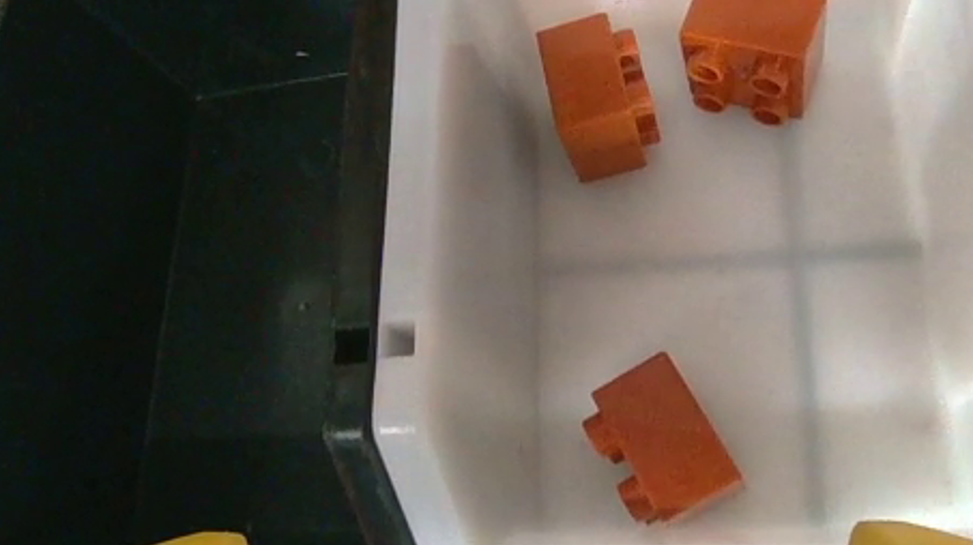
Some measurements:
With the gripper camera view in mind, would the orange-brown brick @ (x=596, y=80) be narrower than 1 centimeter?
no

With respect to the black tray @ (x=132, y=348), is the orange lego @ (x=647, y=423) on the right or the left as seen in the photo?
right

Direction check: does moving the orange-brown brick @ (x=596, y=80) to the black tray @ (x=132, y=348) mean going left or right in the image?
left

To land on the orange-brown brick @ (x=596, y=80), should the orange lego @ (x=647, y=423) move up or down on screen?
up

As the frame is displayed, does the orange-brown brick @ (x=596, y=80) sit down or up from the black tray @ (x=132, y=348)?
up

